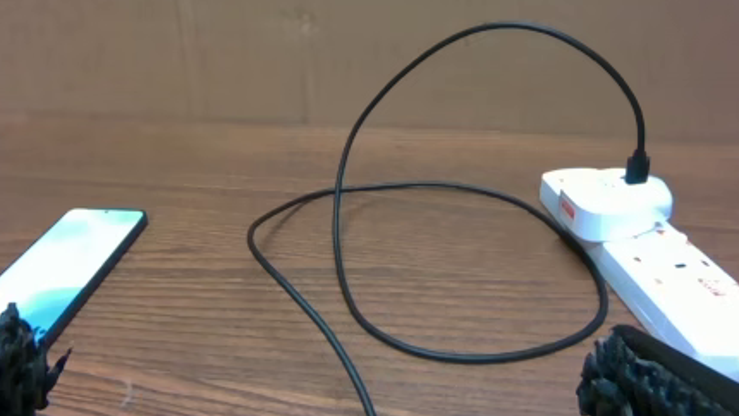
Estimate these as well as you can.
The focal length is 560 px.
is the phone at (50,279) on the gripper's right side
No
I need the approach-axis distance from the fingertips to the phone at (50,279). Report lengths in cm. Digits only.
25.0
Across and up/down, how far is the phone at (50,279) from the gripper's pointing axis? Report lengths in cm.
20.3 to the left, 18.1 down
